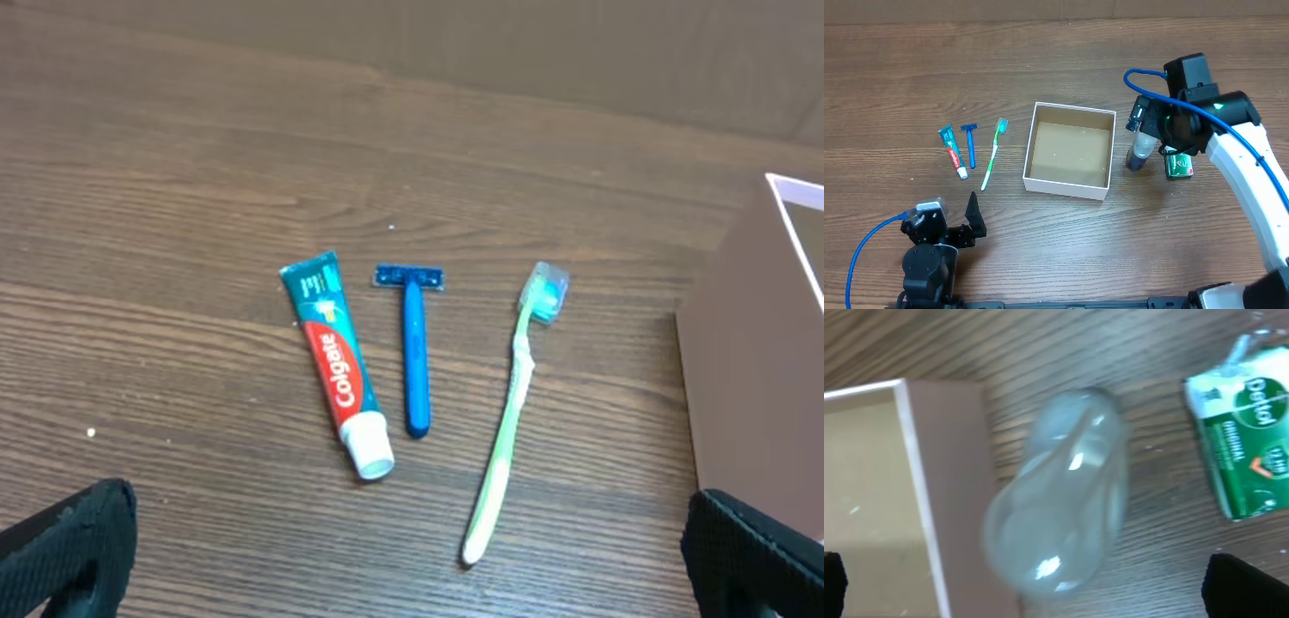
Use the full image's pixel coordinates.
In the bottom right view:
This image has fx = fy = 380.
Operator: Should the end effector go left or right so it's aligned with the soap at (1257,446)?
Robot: Right.
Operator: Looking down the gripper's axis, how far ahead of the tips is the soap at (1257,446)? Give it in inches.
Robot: 4.5 in.
